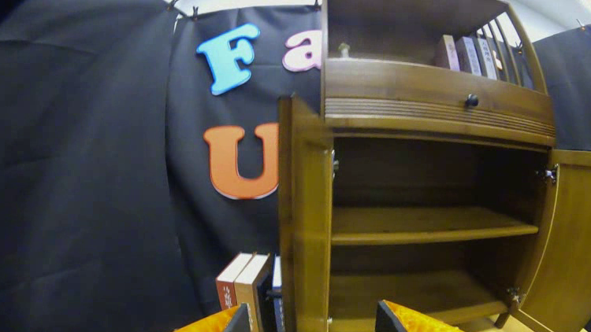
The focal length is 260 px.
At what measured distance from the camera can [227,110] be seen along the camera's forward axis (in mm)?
903

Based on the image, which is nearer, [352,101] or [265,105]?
[352,101]

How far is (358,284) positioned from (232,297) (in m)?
0.41

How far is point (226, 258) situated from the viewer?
91.3 centimetres

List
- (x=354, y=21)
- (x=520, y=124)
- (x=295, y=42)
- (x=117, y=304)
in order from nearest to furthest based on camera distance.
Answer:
(x=520, y=124) → (x=117, y=304) → (x=354, y=21) → (x=295, y=42)

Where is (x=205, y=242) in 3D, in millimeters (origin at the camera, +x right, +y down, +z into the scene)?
(-373, 341, 932)

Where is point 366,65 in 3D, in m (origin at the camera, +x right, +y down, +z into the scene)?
(0.122, -0.210, 0.410)

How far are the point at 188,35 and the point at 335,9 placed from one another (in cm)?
60.2

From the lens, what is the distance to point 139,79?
2.321 ft

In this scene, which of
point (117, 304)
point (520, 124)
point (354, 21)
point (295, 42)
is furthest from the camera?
point (295, 42)

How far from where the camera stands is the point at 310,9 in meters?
0.87

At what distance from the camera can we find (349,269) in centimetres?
74.5

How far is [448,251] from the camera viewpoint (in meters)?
0.71

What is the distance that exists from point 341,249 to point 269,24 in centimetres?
101.1

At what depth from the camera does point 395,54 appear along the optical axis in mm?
761

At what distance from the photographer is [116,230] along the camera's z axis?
2.007ft

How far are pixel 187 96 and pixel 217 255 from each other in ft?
2.37

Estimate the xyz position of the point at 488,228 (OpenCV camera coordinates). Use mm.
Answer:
(424, 142, 420)

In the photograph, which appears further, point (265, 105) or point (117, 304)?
point (265, 105)

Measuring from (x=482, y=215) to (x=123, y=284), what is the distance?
1.10m

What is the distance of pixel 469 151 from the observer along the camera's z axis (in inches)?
27.54

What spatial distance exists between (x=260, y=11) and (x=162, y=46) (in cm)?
42.8

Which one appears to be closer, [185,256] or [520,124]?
[520,124]
